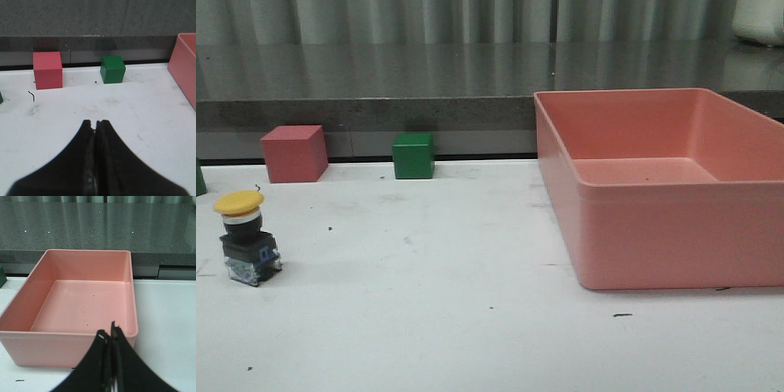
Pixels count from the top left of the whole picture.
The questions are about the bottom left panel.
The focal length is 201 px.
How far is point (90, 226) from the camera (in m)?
0.777
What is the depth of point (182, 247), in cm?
61.5
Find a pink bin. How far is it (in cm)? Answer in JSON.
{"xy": [68, 337], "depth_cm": 32.1}
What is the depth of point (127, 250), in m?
0.600
